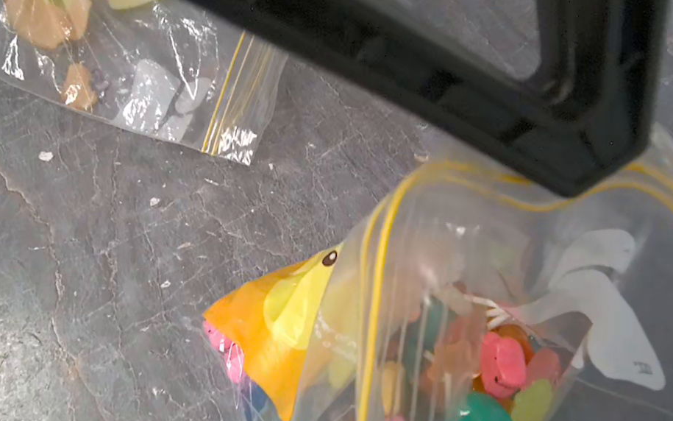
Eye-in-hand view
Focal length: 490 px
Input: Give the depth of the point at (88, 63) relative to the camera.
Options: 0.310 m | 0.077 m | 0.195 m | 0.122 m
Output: 0.310 m
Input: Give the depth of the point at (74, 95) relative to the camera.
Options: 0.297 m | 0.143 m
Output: 0.297 m
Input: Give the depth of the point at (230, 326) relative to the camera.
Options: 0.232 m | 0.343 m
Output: 0.232 m
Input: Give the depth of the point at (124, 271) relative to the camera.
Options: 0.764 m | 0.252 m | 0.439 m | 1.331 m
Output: 0.252 m
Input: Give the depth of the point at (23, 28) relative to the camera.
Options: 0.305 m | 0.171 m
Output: 0.305 m
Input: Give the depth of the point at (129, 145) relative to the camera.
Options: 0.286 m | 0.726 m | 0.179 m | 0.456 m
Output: 0.286 m
